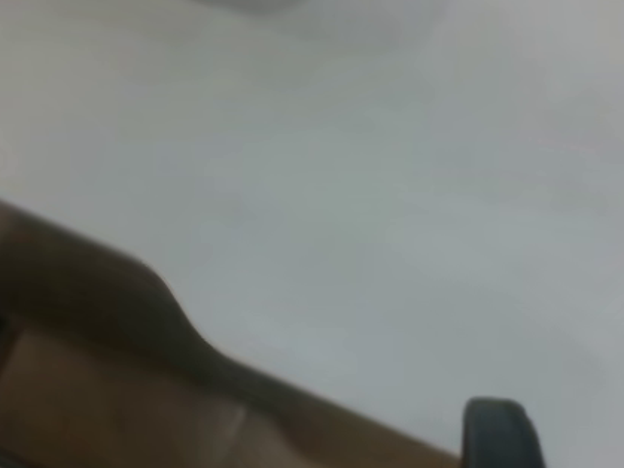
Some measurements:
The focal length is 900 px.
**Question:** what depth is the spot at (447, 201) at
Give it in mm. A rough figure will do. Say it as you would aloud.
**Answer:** four hundred twenty-seven millimetres

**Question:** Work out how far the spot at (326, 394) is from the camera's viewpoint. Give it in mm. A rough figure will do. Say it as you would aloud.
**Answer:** four hundred seven millimetres

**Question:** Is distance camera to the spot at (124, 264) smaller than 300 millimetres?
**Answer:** no

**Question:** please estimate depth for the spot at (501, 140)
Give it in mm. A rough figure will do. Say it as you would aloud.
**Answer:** four hundred thirty-four millimetres

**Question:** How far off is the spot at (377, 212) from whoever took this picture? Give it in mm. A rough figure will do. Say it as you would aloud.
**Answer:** four hundred twenty-seven millimetres

